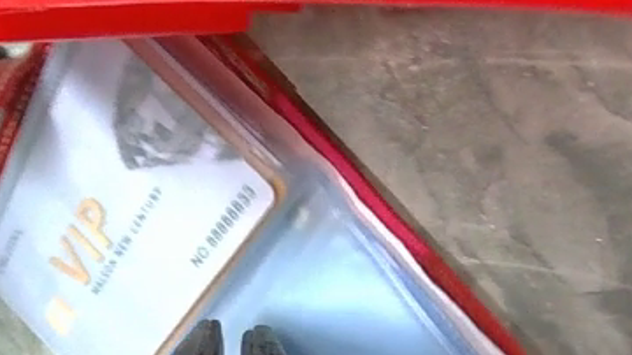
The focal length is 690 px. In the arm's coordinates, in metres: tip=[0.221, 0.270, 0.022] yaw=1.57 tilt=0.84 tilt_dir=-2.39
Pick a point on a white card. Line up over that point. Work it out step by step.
White card: at (127, 202)
Going straight down, the gripper lands at: (257, 322)
Offset right in the image ≈ -0.029 m
Offset up in the image ≈ 0.024 m
Image right, in the arm's axes = (cos(yaw), sin(yaw)) = (cos(1.57), sin(1.57)) = (0.001, 1.000)
Image up, in the arm's axes = (-sin(yaw), cos(yaw)) = (-1.000, 0.001)
Move = offset right × image right + offset up × image up = -0.029 × (0.001, 1.000) + 0.024 × (-1.000, 0.001) = (-0.024, -0.029) m
New position = tip + move = (0.221, 0.270) + (-0.024, -0.029) = (0.197, 0.241) m
Length of the move = √((-0.024)² + (-0.029)²) = 0.038 m
Lined up before the move (within 0.02 m)? 0.038 ≥ 0.02, so no
